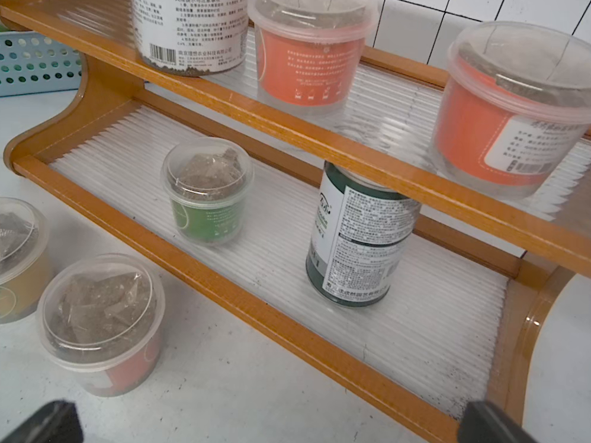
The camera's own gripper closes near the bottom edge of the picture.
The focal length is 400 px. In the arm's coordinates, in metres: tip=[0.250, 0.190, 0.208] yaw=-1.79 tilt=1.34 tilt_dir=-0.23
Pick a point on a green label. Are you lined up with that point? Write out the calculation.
Green label: at (208, 222)
Spot straight below the gripper: below the image
Error right in the image ≈ -0.048 m
Error up in the image ≈ 0.203 m
Image right, in the arm's axes = (cos(yaw), sin(yaw)) = (cos(-1.79), sin(-1.79)) = (-0.217, -0.976)
Image up, in the arm's axes = (-sin(yaw), cos(yaw)) = (0.976, -0.217)
Move = error right * image right + error up * image up = -0.048 * (-0.217, -0.976) + 0.203 * (0.976, -0.217) = (0.209, 0.003) m
Goal = tip + move = (0.250, 0.190) + (0.209, 0.003) = (0.459, 0.193) m
Distance to move = sqrt(0.209^2 + 0.003^2) = 0.209 m
Lined up (within 0.02 m)? 0.209 >= 0.02, so no
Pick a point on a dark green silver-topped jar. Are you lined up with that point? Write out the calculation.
Dark green silver-topped jar: at (360, 239)
Spot straight below the gripper: below the image
Error right in the image ≈ 0.066 m
Error up in the image ≈ 0.155 m
Image right, in the arm's axes = (cos(yaw), sin(yaw)) = (cos(-1.79), sin(-1.79)) = (-0.217, -0.976)
Image up, in the arm's axes = (-sin(yaw), cos(yaw)) = (0.976, -0.217)
Move = error right * image right + error up * image up = 0.066 * (-0.217, -0.976) + 0.155 * (0.976, -0.217) = (0.137, -0.098) m
Goal = tip + move = (0.250, 0.190) + (0.137, -0.098) = (0.387, 0.092) m
Distance to move = sqrt(0.137^2 + (-0.098)^2) = 0.168 m
Lined up (within 0.02 m)? 0.168 >= 0.02, so no
